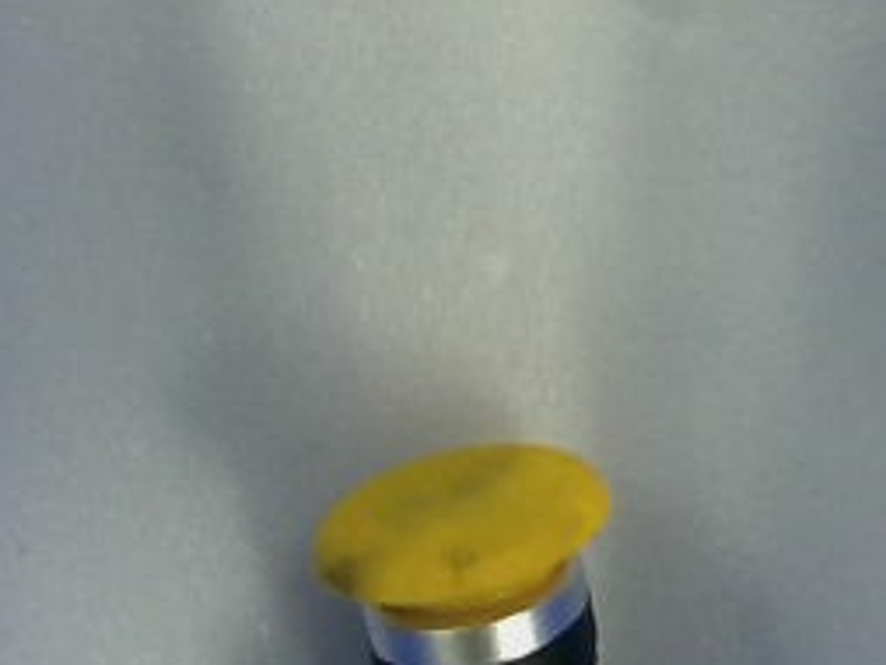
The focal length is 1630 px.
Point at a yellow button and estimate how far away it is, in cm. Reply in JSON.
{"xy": [457, 537], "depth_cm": 20.4}
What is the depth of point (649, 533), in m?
0.237
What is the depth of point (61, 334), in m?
0.224
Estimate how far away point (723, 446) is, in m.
0.235
